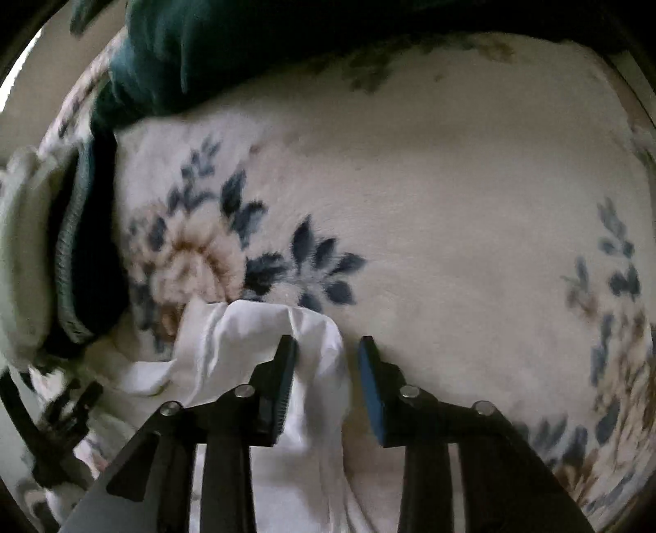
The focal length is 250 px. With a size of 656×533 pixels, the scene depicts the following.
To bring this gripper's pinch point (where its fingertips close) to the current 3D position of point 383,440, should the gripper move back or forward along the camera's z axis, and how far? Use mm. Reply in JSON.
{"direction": "back", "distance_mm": 63}

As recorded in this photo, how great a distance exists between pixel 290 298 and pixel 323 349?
0.036m

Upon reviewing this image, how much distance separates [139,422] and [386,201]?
266 mm

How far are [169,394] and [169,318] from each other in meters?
0.060

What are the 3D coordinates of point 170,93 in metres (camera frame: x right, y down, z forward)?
(-0.137, -0.162, 0.146)

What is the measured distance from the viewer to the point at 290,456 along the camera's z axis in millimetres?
118

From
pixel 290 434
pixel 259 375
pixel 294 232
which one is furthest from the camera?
pixel 294 232

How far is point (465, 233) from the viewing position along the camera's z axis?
0.412 ft

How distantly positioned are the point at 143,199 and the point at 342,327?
0.206m

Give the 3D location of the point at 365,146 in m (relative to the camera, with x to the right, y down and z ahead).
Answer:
(0.024, -0.080, 0.140)

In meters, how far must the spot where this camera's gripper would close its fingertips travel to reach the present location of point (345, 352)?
0.012

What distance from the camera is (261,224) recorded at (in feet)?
0.493

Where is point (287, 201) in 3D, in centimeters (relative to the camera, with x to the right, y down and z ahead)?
(-2.3, -4.5, 14.7)

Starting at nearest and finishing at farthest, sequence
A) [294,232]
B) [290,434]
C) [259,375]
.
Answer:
[259,375] < [290,434] < [294,232]

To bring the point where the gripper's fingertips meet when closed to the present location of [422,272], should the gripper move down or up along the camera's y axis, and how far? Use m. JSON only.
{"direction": "up", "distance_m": 0.039}

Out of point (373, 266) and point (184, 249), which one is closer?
point (373, 266)

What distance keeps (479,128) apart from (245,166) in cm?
16.4

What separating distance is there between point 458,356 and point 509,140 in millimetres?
149

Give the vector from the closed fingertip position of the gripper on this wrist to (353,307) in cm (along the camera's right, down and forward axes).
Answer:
(1.4, -2.0, 0.6)

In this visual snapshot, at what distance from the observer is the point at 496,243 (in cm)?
12.1

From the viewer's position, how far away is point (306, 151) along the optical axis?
14.7 centimetres

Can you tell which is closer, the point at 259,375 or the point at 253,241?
the point at 259,375

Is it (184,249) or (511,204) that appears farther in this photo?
(184,249)

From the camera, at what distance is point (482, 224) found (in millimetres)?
124

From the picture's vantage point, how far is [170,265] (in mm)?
167

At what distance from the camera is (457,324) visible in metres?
0.123

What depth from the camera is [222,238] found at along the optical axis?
15.6cm
